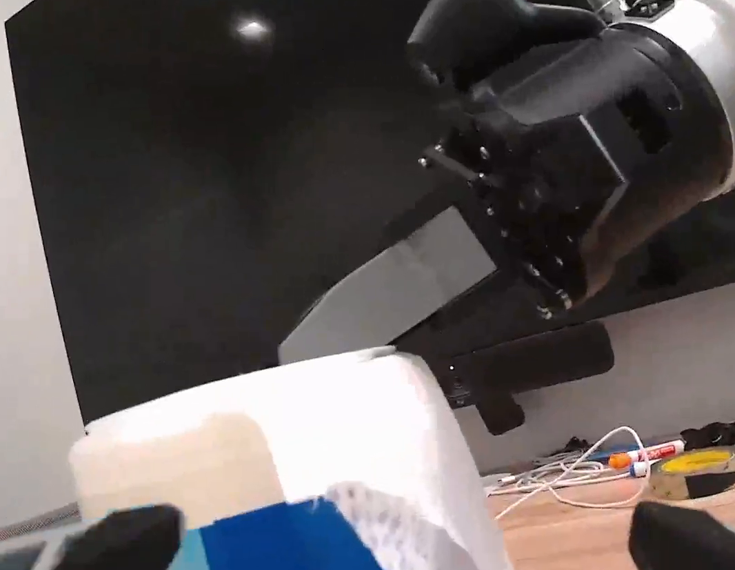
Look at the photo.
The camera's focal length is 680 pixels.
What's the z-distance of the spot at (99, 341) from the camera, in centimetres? 131.0
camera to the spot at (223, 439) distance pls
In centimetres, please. 15.8
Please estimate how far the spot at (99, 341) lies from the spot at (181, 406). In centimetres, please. 124.4
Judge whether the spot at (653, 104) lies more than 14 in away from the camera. Nope
